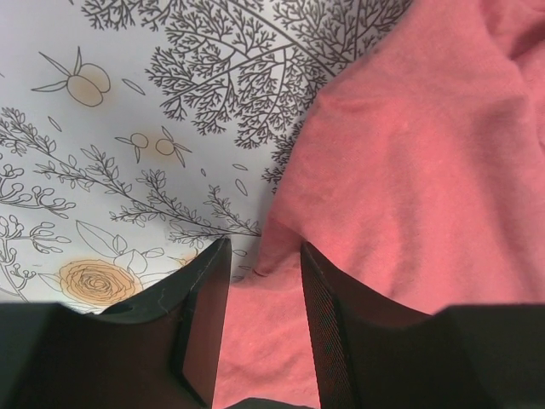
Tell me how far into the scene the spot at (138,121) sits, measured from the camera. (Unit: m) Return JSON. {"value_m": 0.115}
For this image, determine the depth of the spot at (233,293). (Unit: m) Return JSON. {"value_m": 0.178}
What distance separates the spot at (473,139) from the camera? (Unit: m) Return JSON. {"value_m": 0.119}
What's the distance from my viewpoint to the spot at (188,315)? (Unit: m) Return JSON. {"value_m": 0.076}
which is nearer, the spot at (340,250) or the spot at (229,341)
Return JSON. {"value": "spot at (340,250)"}
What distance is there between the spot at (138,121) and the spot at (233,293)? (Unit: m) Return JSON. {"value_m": 0.102}
